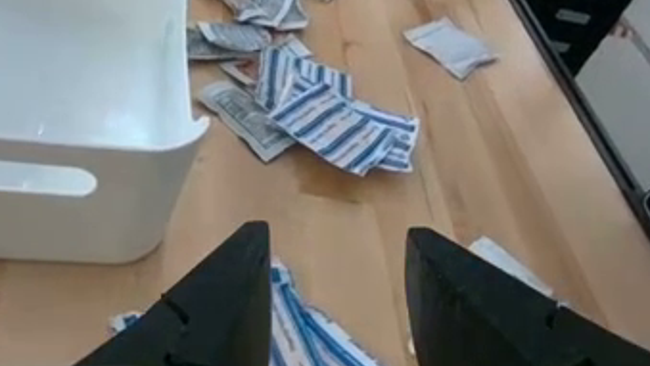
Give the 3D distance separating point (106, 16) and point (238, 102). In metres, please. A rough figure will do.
~0.10 metres.
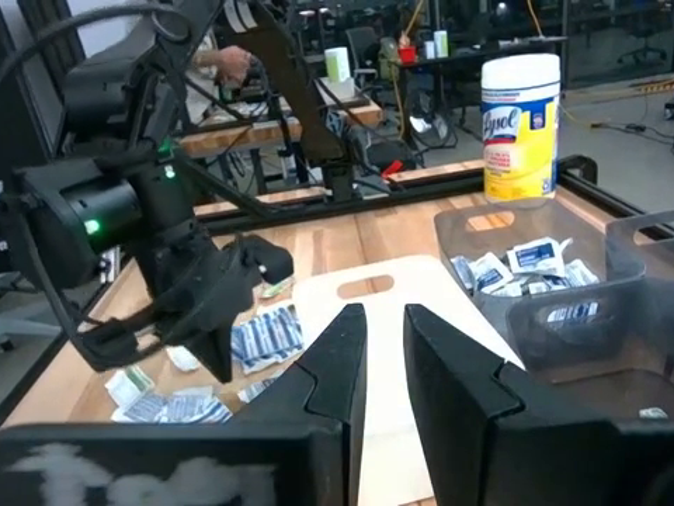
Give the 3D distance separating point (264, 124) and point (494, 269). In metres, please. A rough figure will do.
~1.51 metres.
